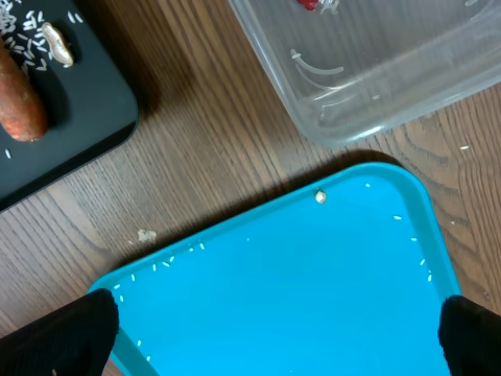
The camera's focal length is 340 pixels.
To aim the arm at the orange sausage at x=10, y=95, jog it 17.3 centimeters to the left and 3.2 centimeters up.
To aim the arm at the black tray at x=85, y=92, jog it 13.9 centimeters to the left and 2.9 centimeters up.
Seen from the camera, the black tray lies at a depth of 23.8 centimeters.
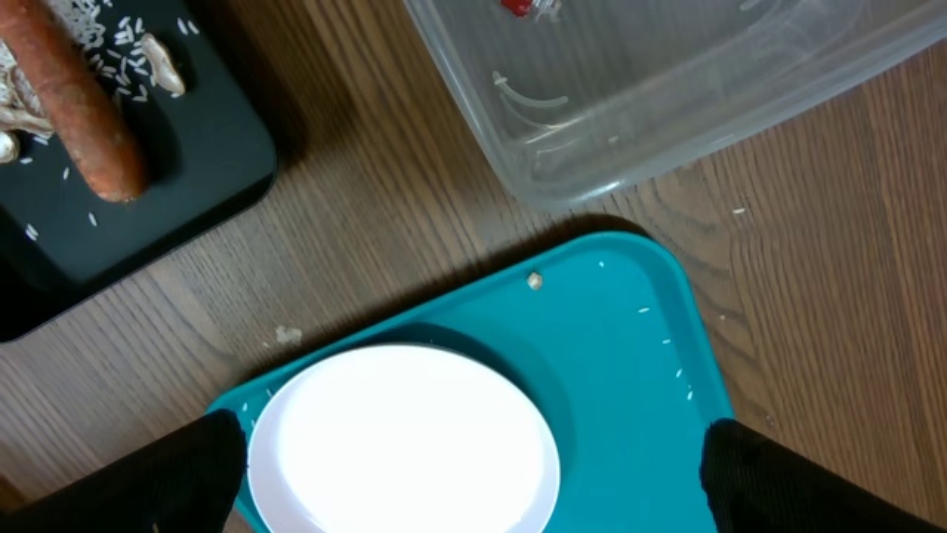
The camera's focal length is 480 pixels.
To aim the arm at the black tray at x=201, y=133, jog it 13.7 centimeters to the left and 2.7 centimeters up.
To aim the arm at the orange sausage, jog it 17.4 centimeters to the left and 3.5 centimeters up.
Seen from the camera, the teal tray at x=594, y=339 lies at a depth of 28.3 centimeters.
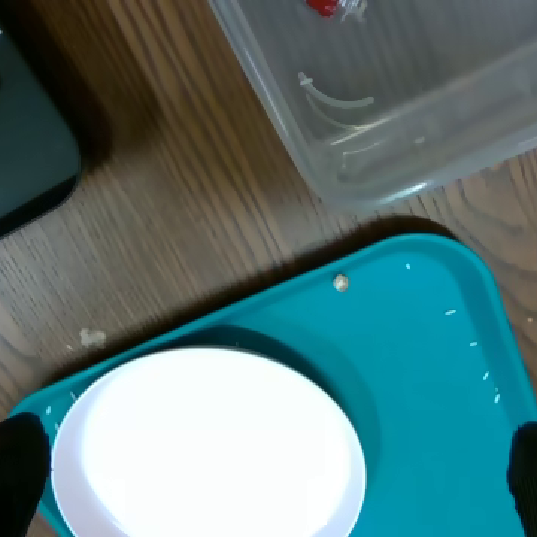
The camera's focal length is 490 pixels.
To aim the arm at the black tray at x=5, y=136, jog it 13.8 centimeters to the left and 2.7 centimeters up.
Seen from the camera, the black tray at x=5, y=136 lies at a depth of 23.9 centimeters.
